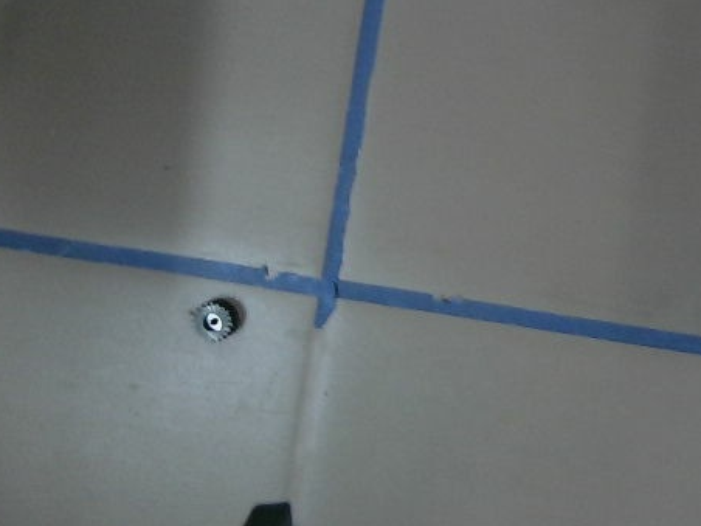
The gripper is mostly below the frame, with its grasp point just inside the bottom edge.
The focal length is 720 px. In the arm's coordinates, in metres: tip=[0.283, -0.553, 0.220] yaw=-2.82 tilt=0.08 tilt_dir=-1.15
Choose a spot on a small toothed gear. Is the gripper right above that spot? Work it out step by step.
Small toothed gear: pixel (219, 318)
Going straight down, the gripper lands at: (482, 352)
Gap right in the picture ≈ -0.138 m
Gap up in the picture ≈ 0.022 m
Picture right, in the arm's axes = (cos(yaw), sin(yaw)) = (cos(-2.82), sin(-2.82)) = (-0.949, -0.316)
Picture up, in the arm's axes = (-sin(yaw), cos(yaw)) = (0.316, -0.949)
Move = gap right × picture right + gap up × picture up = -0.138 × (-0.949, -0.316) + 0.022 × (0.316, -0.949) = (0.138, 0.023) m
Goal = tip + move = (0.283, -0.553) + (0.138, 0.023) = (0.421, -0.530) m
Distance to move = √(0.138² + 0.023²) = 0.140 m
Lined up (within 0.02 m)? 0.140 ≥ 0.02, so no
